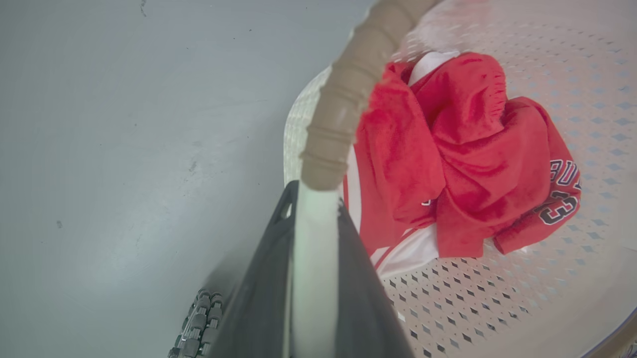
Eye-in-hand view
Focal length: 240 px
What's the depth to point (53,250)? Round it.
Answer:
Point (53,250) has a depth from the camera of 0.40 metres.
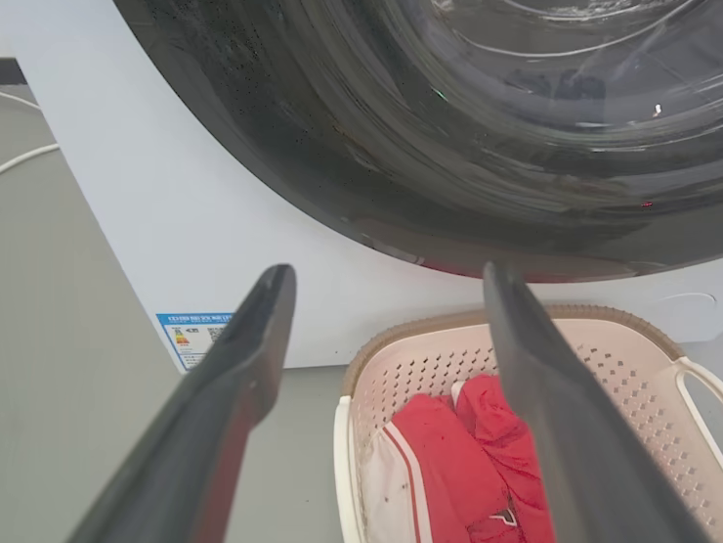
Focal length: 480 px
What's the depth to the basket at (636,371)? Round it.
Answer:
The basket at (636,371) has a depth from the camera of 0.44 metres.
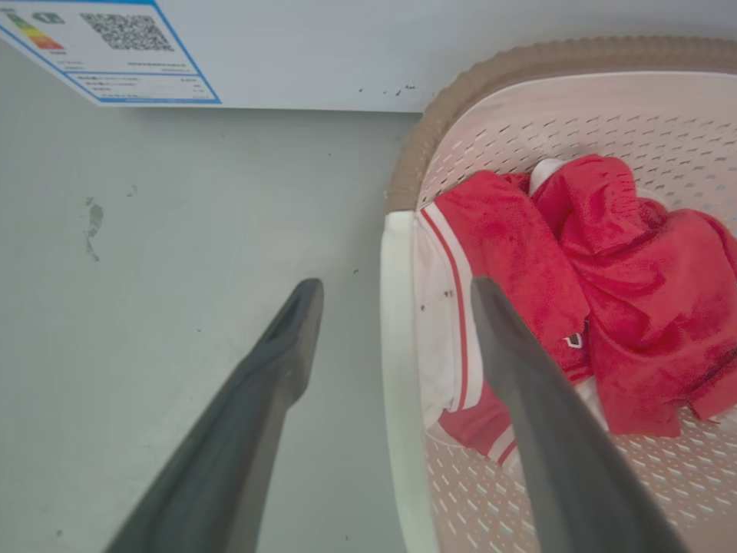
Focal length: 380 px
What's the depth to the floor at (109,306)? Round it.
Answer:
The floor at (109,306) has a depth from the camera of 0.27 metres.
